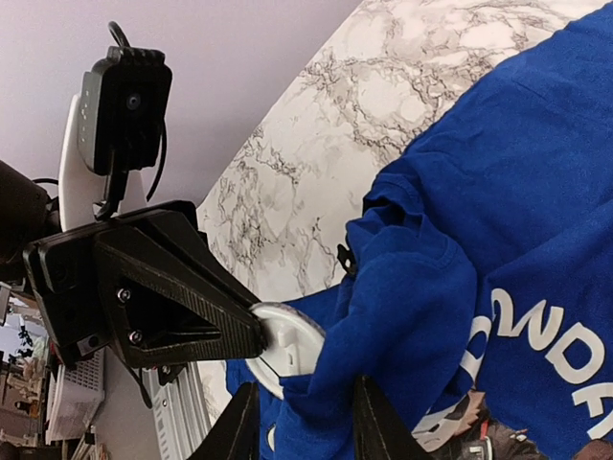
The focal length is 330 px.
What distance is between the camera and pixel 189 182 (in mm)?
555

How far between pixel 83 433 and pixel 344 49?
0.978 m

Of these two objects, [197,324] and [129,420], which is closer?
[197,324]

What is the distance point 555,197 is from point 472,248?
6.0 centimetres

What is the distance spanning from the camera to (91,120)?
0.110 m

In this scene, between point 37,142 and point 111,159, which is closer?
point 111,159

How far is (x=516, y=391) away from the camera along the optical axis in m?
0.130

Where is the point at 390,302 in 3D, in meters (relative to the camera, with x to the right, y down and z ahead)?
(0.030, 0.025, 0.104)

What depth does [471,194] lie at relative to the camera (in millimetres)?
193

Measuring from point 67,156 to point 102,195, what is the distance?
0.089ft

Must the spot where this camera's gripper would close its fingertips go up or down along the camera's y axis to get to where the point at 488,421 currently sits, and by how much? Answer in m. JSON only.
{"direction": "down", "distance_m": 0.050}

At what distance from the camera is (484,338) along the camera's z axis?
14.6 cm

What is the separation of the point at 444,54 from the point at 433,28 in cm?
5.2

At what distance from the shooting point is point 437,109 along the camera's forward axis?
0.245 metres

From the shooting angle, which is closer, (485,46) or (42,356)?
(485,46)

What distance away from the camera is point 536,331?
13.6cm

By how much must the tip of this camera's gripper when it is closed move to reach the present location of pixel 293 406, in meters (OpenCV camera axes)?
(-0.003, 0.006, 0.003)

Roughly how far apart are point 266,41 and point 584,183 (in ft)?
1.593

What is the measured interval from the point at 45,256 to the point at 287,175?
28.6 centimetres

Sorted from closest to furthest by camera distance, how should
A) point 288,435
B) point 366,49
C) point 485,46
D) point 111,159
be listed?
point 288,435
point 111,159
point 485,46
point 366,49

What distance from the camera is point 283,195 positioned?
1.174 feet

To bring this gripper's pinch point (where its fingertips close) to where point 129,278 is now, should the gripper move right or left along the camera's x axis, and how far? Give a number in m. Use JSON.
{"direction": "left", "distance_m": 0.068}

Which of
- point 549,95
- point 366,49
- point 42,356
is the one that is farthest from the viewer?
point 42,356

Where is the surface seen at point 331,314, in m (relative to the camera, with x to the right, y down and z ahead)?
(0.024, 0.064, 0.238)

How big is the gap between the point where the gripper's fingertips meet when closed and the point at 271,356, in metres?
0.021

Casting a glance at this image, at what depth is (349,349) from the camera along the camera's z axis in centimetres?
9.4

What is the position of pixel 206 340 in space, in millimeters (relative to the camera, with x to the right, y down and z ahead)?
(-35, 43, 118)
